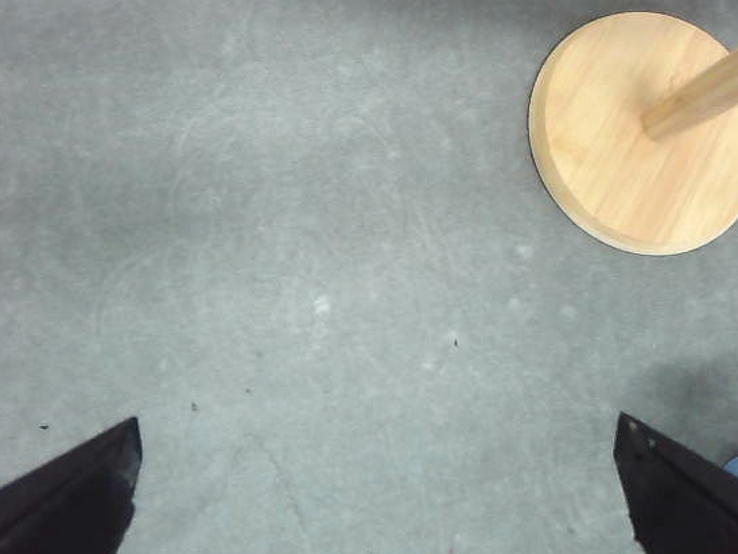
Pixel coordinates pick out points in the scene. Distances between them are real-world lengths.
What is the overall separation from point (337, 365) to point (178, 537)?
0.119 meters

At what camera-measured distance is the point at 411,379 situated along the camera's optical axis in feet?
1.131

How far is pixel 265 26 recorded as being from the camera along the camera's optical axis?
36.5 cm

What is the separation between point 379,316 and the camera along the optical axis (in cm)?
34.8

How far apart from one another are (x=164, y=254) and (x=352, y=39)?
0.168 metres

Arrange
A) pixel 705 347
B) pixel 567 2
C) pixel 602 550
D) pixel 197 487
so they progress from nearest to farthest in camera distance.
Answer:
pixel 197 487, pixel 602 550, pixel 705 347, pixel 567 2

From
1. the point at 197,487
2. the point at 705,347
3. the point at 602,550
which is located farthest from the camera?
the point at 705,347

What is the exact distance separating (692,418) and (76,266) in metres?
0.362

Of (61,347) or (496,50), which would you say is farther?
(496,50)

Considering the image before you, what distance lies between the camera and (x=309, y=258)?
347 mm

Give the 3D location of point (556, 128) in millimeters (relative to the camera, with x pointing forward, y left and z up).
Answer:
(367, -113, 89)

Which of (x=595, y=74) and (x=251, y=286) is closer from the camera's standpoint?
(x=251, y=286)

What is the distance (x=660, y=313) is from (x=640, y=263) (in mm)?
33

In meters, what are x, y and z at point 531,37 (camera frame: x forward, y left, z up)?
(0.388, -0.102, 0.151)

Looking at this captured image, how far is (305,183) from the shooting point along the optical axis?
0.354m

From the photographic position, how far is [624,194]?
0.366 m

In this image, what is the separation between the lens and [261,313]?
339 mm

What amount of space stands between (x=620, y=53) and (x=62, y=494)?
390mm

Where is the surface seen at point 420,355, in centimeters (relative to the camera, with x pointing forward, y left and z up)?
(34.8, -3.0, -4.5)

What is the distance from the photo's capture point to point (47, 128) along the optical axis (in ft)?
1.110

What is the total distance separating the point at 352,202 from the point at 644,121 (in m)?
0.184

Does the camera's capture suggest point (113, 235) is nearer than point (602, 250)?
Yes

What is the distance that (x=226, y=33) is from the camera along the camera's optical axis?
0.361 m
